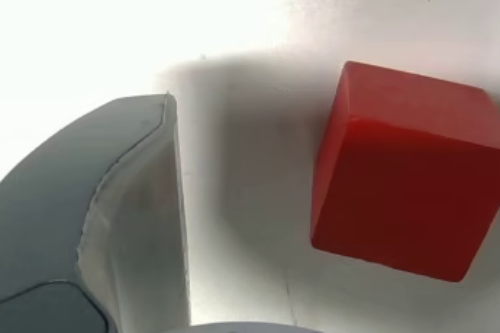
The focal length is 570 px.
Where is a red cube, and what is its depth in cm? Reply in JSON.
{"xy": [410, 171], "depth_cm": 13.5}
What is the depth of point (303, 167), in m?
0.184
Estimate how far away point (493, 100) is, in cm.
15.9
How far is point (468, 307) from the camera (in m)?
0.195
